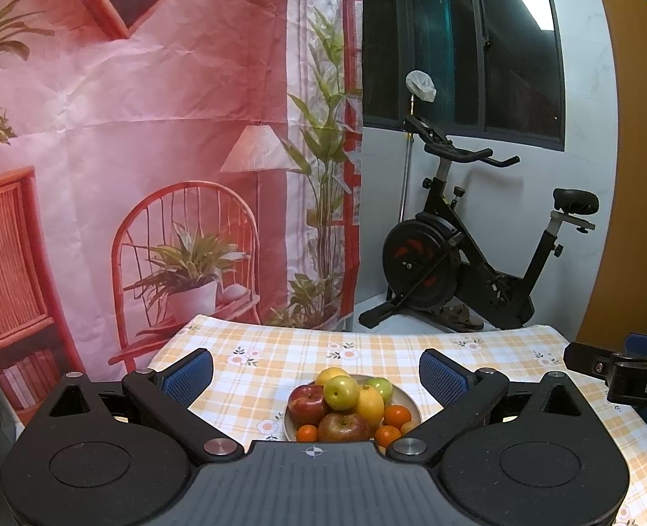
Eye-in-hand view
Please tell me the depth of the spot at <120, 109> as seen from the camera. (in millimeters) Tell me briefly. 481 millimetres, roughly.
How much distance separates the camera from the spot at <214, 29> in millimeters? Tell me briefly. Approximately 573 millimetres.
Which is the far one, the spot at <158, 96> or the spot at <387, 327>? Answer in a sentence. The spot at <387, 327> is farther.
